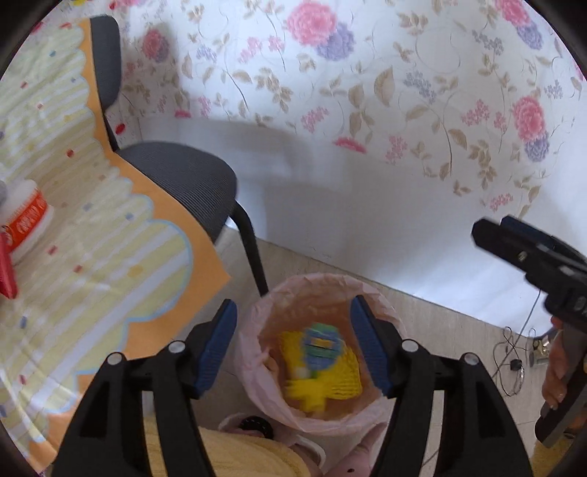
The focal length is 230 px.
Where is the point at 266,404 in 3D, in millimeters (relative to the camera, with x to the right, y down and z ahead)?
(-36, 211, 249)

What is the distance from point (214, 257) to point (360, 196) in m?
0.435

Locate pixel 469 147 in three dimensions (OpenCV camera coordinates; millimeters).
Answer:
(373, -212, 333)

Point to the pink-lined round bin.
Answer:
(389,316)

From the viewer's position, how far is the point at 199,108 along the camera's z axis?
50.4cm

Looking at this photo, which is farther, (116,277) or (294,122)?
(294,122)

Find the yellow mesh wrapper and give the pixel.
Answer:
(345, 382)

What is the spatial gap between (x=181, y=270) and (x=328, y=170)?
0.442 meters

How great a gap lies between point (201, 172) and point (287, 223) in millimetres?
471

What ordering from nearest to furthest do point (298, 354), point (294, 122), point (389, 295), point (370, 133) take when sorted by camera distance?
point (298, 354) < point (370, 133) < point (294, 122) < point (389, 295)

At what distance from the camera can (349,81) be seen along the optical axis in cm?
35.2

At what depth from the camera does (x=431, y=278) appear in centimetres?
62.8

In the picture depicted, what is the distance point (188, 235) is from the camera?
0.189 m

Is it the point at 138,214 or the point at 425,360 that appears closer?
the point at 425,360

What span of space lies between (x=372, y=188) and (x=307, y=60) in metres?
0.334

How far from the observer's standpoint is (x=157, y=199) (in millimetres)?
204

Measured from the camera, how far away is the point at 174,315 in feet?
0.551

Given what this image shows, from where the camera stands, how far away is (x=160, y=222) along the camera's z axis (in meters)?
0.186

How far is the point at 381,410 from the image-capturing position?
0.254m
